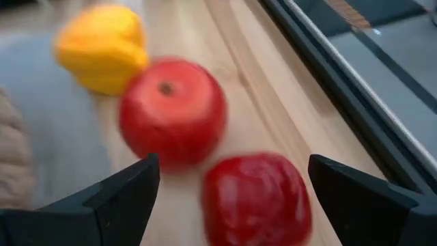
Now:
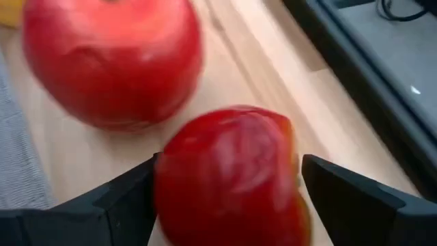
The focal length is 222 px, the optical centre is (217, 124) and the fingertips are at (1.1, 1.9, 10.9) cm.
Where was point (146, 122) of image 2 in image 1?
[189, 164]
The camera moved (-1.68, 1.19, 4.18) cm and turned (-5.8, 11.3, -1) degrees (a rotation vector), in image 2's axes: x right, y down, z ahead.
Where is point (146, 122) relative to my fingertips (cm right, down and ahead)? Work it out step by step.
Same point in image 1: (189, 164)
Lens distortion: small
With the camera's turn undone = (189, 164) rotated by (5.8, -11.3, 1) degrees = (143, 141)
Shift in y = 141 - 122 = 19 px
Pixels from centre = 141 - 124 = 17 px
Depth = (focal length · move down - pixels from centre · move ahead) / shift = (222 · 1.19 - 17 · 4.18) / 19 = (264.18 - 71.06) / 19 = 193.12 / 19 = 10.2 cm
Right of the camera = (x - centre x) · depth / focal length = (146 - 217) · 10.2 / 222 = -3.3 cm
Down from the camera = (y - centre y) · depth / focal length = (122 - 124) · 10.2 / 222 = -0.1 cm
From the fingertips = (right, down, depth) - fingertips = (-3.3, -0.1, 10.2) - (1.1, 1.9, 10.9) = (-4.4, -2.0, -0.7) cm
Between the fingers? no
